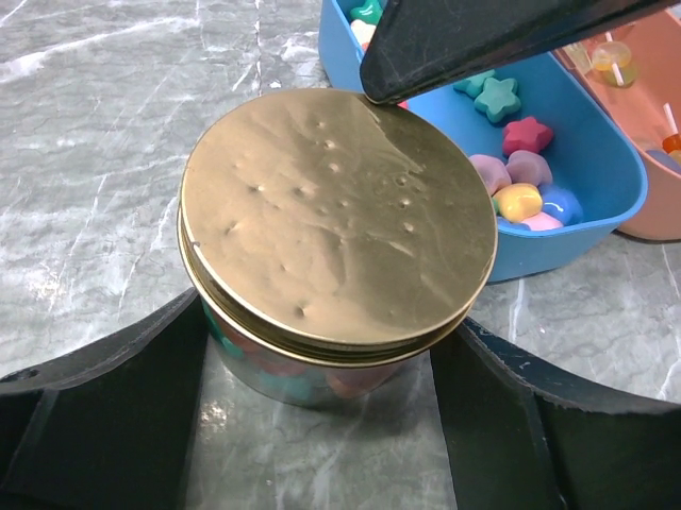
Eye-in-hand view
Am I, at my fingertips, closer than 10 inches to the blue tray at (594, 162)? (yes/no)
Yes.

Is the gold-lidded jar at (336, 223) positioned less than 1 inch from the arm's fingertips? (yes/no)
No.

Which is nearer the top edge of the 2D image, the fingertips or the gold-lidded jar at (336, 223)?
The gold-lidded jar at (336, 223).

